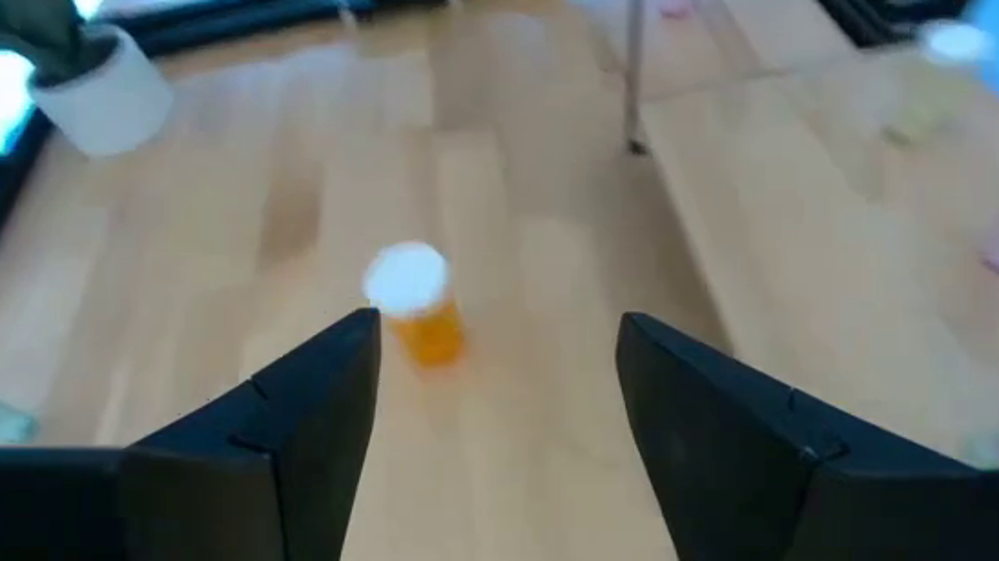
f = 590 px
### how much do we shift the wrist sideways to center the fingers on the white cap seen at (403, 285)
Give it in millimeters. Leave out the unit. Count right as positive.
-34

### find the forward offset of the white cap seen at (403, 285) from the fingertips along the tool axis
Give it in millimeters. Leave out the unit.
185

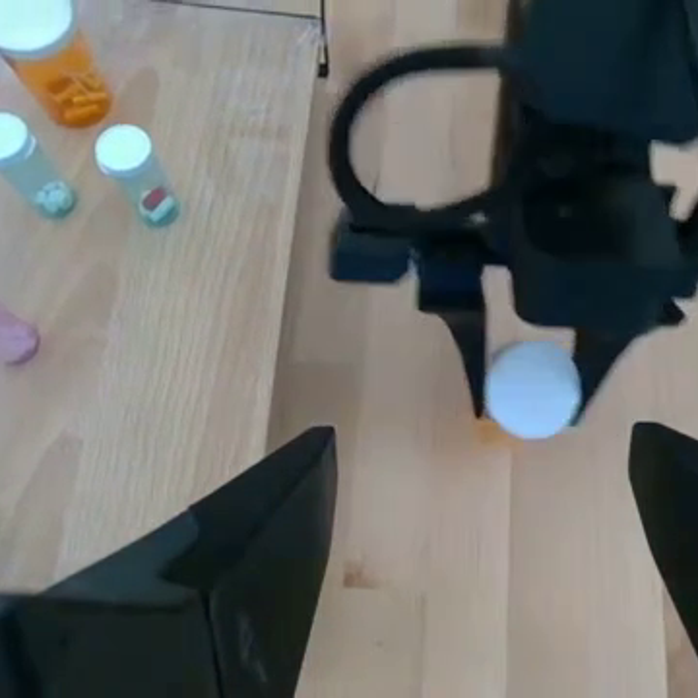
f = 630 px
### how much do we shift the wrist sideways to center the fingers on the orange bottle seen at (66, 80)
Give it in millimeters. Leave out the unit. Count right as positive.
-213

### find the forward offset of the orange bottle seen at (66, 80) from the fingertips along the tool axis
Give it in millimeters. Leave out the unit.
276

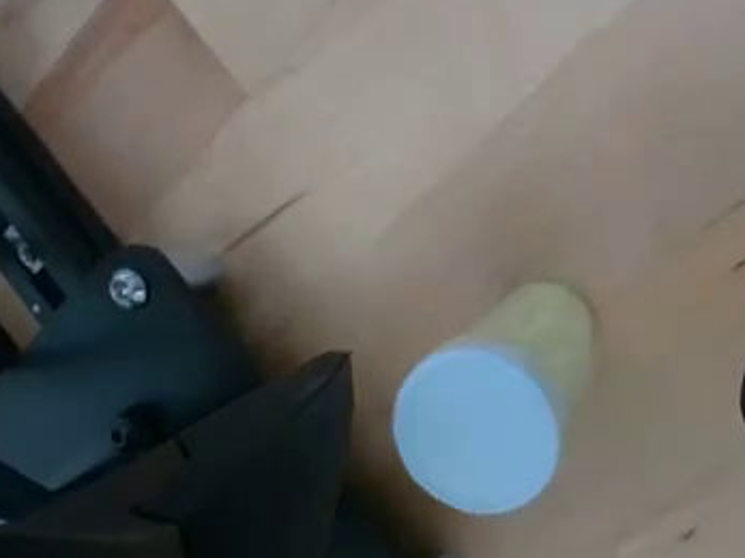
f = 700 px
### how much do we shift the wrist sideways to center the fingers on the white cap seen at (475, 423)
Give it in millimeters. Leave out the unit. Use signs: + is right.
-11

